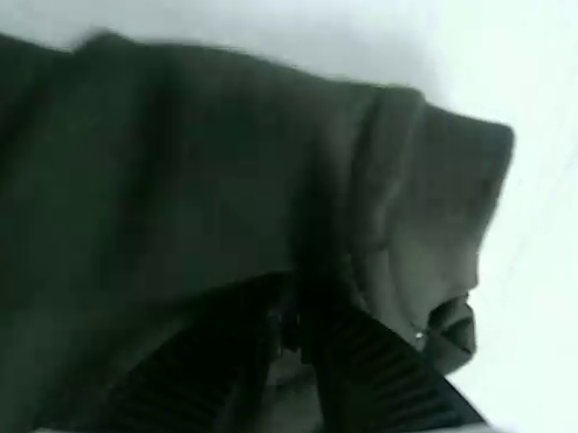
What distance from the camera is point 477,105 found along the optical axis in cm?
12.3

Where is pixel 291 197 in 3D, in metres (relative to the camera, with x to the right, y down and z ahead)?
(0.001, -0.004, 0.118)

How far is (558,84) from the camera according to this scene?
4.82 inches

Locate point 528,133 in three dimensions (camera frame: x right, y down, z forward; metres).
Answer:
(0.058, -0.020, 0.125)

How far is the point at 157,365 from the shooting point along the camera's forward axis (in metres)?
0.098

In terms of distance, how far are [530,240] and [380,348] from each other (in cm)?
5.5

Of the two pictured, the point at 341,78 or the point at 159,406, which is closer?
the point at 159,406

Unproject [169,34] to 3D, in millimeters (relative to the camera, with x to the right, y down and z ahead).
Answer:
(-26, -40, 119)

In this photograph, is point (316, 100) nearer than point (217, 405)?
No

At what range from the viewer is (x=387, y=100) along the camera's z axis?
11.1cm

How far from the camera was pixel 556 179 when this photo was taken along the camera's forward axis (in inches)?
5.01

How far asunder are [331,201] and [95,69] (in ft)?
0.187

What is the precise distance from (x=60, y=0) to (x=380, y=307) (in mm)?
97

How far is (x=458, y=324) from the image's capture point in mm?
124

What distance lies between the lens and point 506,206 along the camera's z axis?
0.422 feet

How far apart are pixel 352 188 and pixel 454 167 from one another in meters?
0.023

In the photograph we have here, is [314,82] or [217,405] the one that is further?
[314,82]

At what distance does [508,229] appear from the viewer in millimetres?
130

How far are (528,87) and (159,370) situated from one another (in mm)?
102

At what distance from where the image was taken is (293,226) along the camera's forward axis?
120 millimetres

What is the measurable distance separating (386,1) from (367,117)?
0.028 metres
